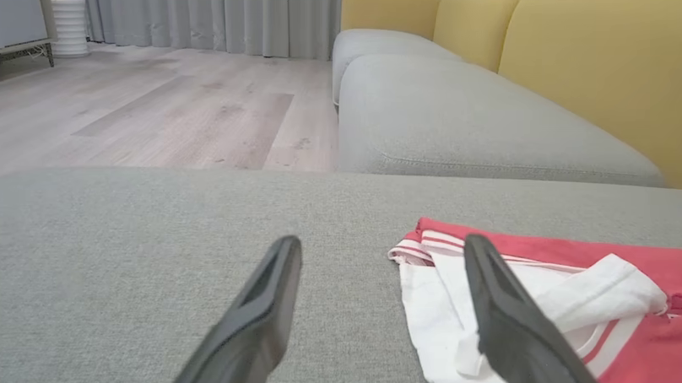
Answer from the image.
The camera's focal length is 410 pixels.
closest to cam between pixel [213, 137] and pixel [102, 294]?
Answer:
Pixel [102, 294]
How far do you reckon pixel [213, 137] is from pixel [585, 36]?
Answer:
129.2 centimeters
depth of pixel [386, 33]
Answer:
235.6 centimeters
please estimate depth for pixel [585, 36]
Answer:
103.3 centimeters
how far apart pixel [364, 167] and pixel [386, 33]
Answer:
188.5 centimeters
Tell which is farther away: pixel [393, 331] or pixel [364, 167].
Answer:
Pixel [364, 167]
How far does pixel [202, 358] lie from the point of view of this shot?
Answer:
6.9 centimeters
